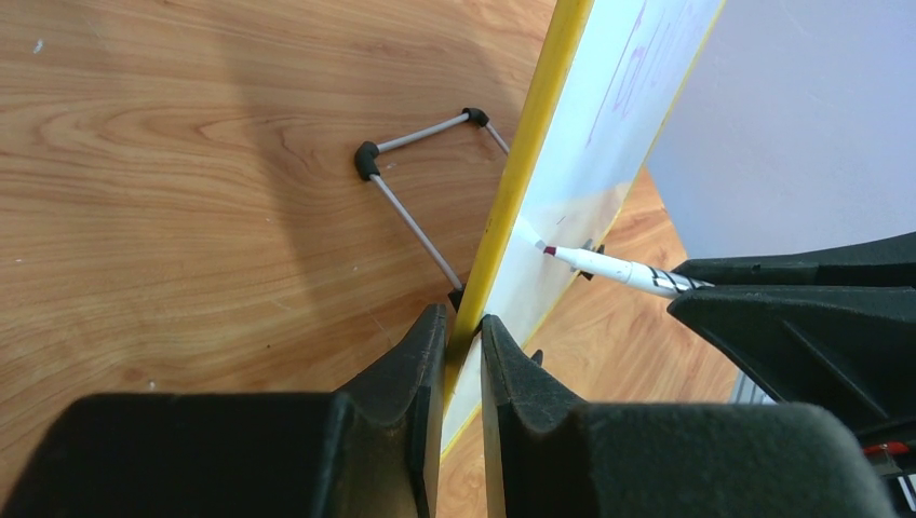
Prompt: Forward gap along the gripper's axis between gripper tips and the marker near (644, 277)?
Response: That'd be 2.8 centimeters.

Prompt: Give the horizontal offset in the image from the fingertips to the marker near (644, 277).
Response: Something like 6.7 centimeters to the right.

